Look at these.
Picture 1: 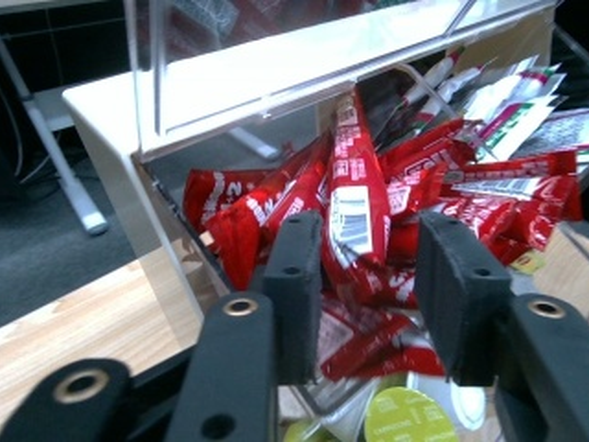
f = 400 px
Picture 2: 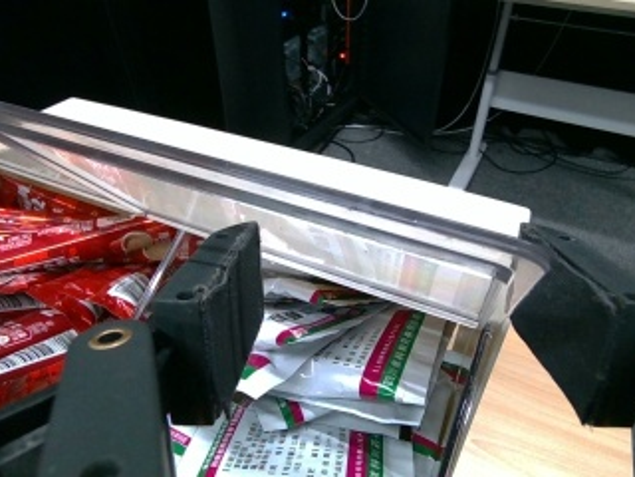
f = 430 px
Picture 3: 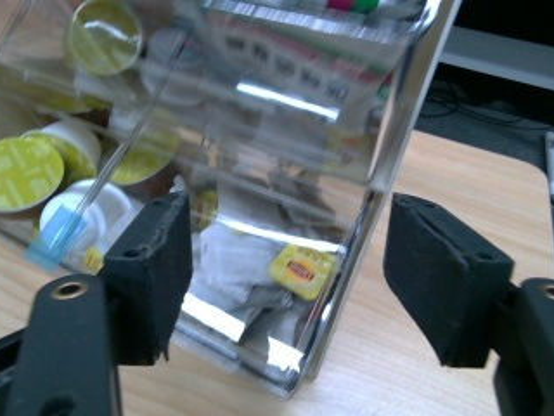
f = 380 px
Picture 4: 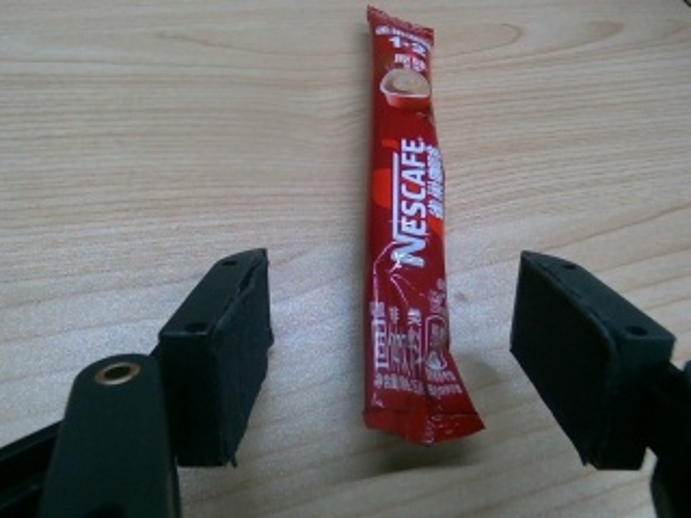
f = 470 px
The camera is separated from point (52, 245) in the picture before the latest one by 7 in.
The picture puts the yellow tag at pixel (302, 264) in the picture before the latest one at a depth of 8 in.
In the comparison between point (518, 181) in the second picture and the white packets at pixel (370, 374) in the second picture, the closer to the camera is the white packets at pixel (370, 374) in the second picture.
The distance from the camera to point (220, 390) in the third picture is 9 in.
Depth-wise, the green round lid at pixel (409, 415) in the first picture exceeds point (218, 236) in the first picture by 4 in.
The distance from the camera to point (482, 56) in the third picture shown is 62 in.
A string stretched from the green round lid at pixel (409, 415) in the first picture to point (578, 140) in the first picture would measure 7 in.
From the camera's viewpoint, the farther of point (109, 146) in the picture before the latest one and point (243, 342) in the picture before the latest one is point (109, 146) in the picture before the latest one.
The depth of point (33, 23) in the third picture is 8 in.
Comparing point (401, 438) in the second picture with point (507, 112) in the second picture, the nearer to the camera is point (401, 438) in the second picture.
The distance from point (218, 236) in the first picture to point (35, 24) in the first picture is 72 in.
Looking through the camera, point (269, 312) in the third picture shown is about 7 in away.
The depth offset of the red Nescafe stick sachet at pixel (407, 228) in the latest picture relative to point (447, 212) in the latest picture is -1 in.
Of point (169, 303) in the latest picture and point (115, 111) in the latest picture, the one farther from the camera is point (115, 111) in the latest picture.
